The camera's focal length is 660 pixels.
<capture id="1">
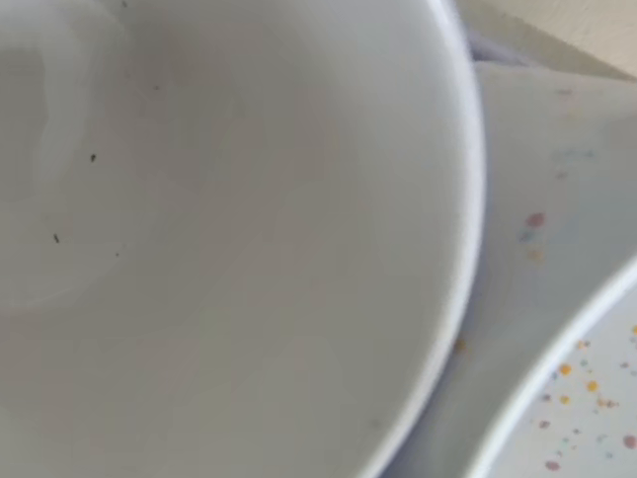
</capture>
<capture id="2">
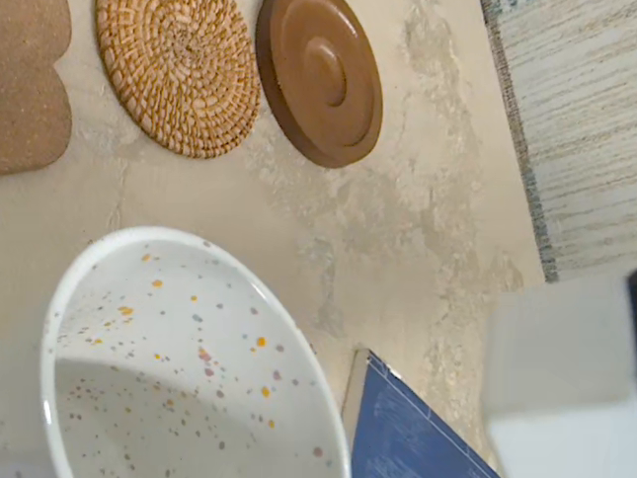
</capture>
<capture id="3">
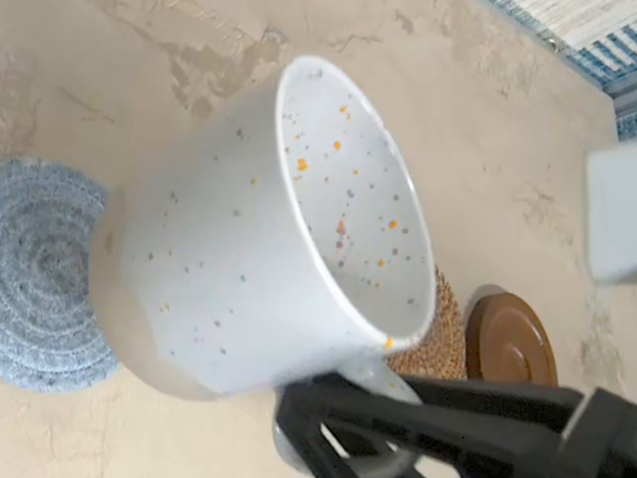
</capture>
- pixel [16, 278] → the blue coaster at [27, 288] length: 0.7 centimetres
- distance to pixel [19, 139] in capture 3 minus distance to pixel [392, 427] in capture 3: 9.0 centimetres
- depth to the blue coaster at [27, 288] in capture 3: 27.3 centimetres
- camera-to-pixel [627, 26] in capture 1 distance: 21.2 centimetres
